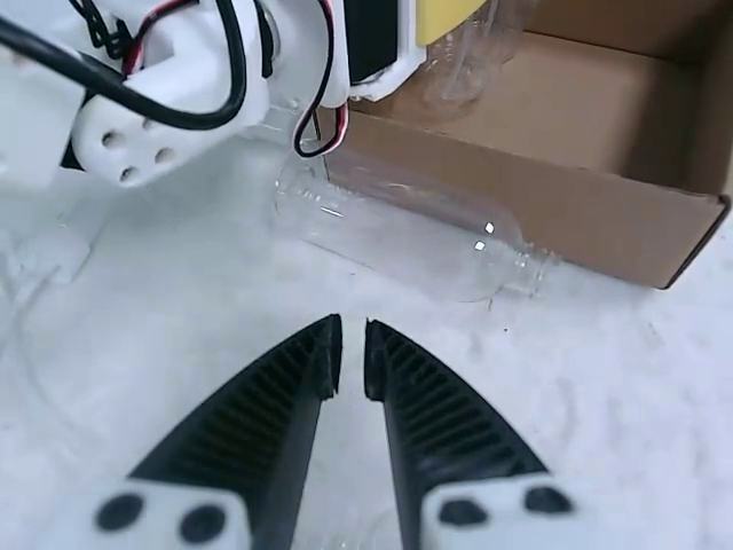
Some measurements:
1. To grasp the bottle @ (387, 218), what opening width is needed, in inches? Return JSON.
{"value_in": 2}
